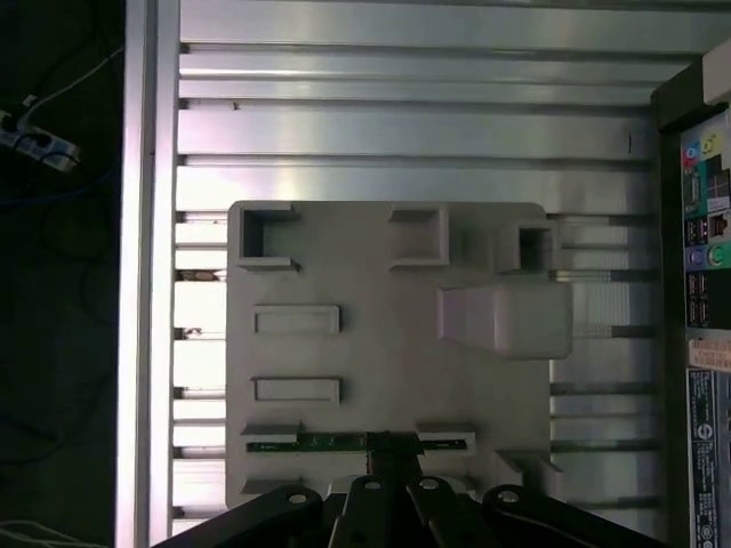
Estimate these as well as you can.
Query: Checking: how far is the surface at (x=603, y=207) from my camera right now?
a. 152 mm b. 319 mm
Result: b
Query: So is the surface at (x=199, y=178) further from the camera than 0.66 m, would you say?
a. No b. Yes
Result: a
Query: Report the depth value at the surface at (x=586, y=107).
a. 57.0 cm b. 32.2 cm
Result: b
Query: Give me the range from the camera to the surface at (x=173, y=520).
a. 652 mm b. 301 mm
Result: b
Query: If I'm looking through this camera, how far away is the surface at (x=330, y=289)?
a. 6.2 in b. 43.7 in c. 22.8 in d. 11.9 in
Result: d
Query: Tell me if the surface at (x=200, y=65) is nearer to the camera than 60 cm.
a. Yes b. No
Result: a
